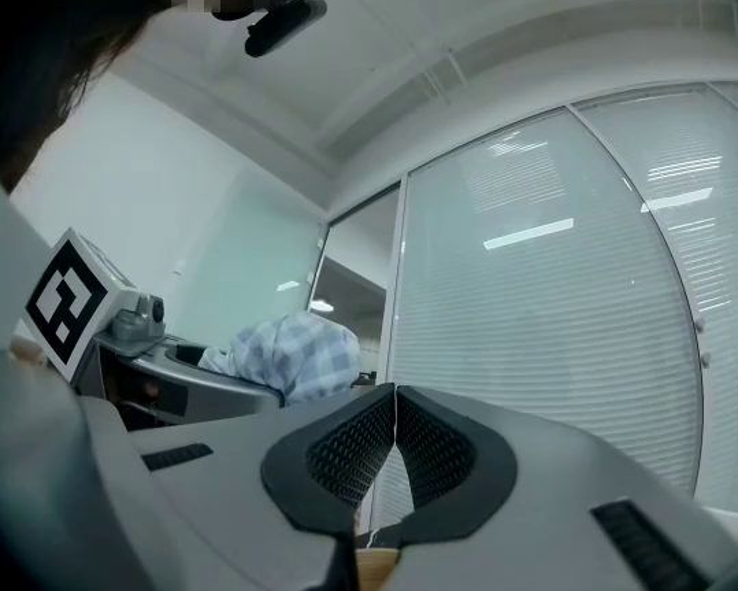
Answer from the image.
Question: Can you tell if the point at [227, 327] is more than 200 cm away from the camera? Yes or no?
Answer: no

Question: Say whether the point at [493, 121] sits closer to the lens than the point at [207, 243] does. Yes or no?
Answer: yes

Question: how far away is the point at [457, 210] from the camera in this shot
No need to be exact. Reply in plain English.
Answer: 85 cm, roughly.

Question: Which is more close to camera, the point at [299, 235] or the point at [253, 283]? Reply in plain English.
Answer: The point at [253, 283], by the look of it.

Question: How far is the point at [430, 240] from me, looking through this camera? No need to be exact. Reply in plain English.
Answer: Close to 91 cm.

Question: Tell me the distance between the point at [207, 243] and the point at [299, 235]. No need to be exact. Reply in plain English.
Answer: Around 68 cm, point to point.

